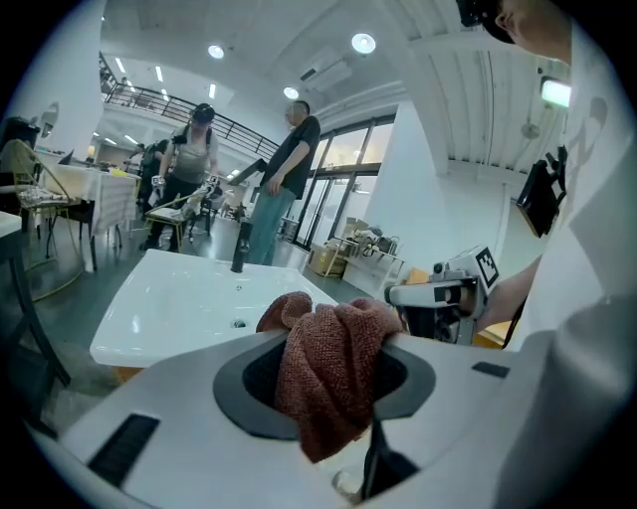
* **camera-nearest of the bunched reddish-brown cloth near column 331, row 369 and the spot at column 366, row 183:** bunched reddish-brown cloth near column 331, row 369
* **distance from camera to the spot at column 447, row 184 (feet):** 6
* **nearest pick (the spot at column 240, row 234, the spot at column 413, row 231):** spot at column 240, row 234
* **which nearer the spot at column 274, row 200 or the spot at column 397, row 221:** spot at column 274, row 200
* **the spot at column 447, row 184 / the spot at column 307, row 302 distance (feet):** 10
* **3D dist the spot at column 397, row 221 to the bunched reddish-brown cloth near column 331, row 369 (feet):** 9
